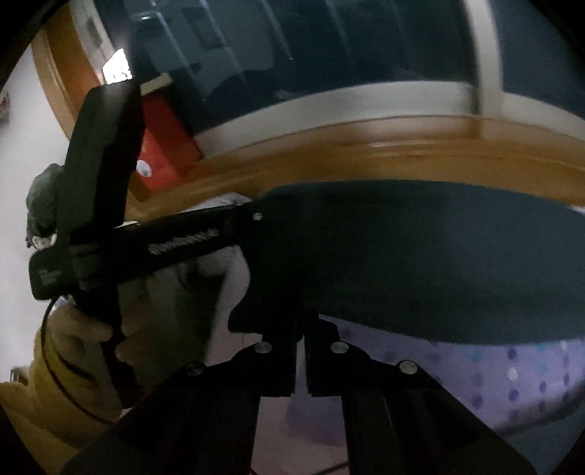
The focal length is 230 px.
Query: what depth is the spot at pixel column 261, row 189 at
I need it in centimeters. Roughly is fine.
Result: Its depth is about 28 centimeters.
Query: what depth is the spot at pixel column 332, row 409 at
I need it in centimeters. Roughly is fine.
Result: Its depth is about 12 centimeters.
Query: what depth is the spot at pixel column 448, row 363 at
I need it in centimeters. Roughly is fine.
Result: Its depth is about 11 centimeters.
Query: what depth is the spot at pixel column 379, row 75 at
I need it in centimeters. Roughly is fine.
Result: Its depth is about 23 centimeters.
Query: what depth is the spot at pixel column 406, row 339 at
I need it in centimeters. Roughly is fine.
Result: Its depth is about 13 centimeters.
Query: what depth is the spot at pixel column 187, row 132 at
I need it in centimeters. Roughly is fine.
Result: Its depth is about 39 centimeters.
